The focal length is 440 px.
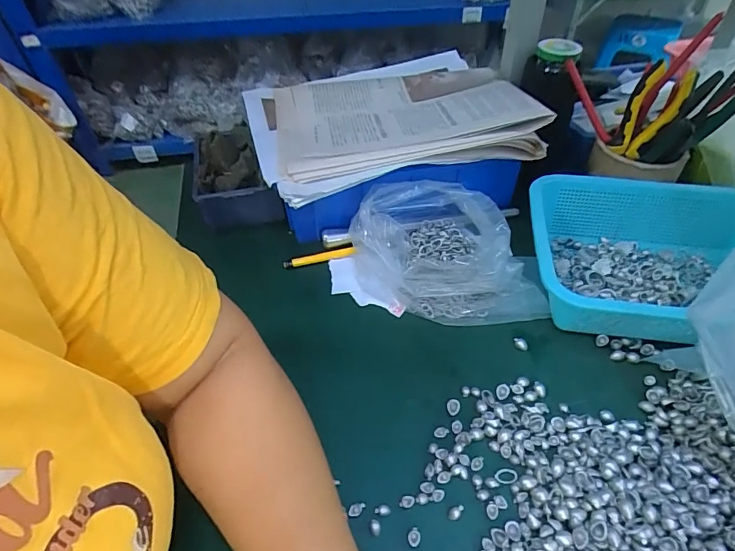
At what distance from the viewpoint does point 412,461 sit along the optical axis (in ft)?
1.088

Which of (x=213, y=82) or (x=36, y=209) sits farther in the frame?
(x=213, y=82)

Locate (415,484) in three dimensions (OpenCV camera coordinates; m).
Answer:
(0.036, 0.153, 0.319)

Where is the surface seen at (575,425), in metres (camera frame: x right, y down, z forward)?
(0.167, 0.120, 0.337)

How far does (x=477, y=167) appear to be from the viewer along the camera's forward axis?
46.9cm

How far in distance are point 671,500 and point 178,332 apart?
333mm

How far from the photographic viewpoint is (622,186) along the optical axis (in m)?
0.453

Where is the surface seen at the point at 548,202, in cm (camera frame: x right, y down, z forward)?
(19.7, -7.9, 45.9)

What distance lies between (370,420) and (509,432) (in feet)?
0.368

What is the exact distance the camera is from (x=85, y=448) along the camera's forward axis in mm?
193

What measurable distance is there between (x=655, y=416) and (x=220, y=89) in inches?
109.17

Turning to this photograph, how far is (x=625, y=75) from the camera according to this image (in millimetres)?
612

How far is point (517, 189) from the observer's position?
1.648ft

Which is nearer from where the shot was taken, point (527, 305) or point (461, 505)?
point (461, 505)

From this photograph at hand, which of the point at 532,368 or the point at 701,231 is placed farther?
the point at 701,231

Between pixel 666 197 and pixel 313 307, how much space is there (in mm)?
398

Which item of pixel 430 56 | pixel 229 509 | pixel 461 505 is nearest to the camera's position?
pixel 229 509

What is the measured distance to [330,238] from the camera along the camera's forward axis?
0.506m

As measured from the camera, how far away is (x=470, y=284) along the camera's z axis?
426 millimetres

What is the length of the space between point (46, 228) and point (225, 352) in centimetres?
11.7

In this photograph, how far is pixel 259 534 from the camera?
243 mm

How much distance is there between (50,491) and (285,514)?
113mm

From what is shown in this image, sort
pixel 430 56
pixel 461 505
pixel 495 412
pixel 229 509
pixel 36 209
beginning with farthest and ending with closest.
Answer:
pixel 430 56
pixel 495 412
pixel 461 505
pixel 229 509
pixel 36 209
